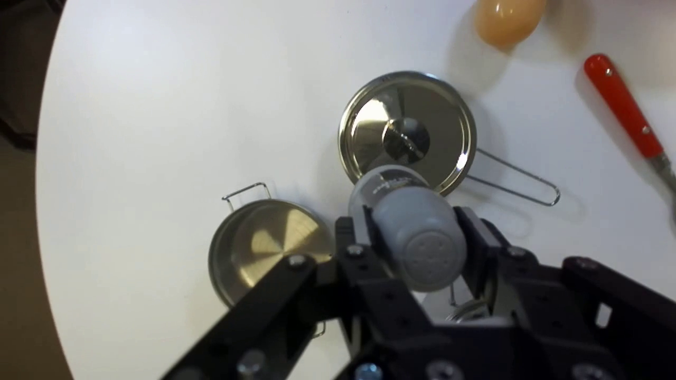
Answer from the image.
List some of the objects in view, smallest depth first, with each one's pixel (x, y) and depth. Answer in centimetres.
1. red handled knife: [600, 69], 28.3 cm
2. metal saucepan with lid: [417, 121], 28.7 cm
3. metal saucepan with lid: [255, 236], 30.8 cm

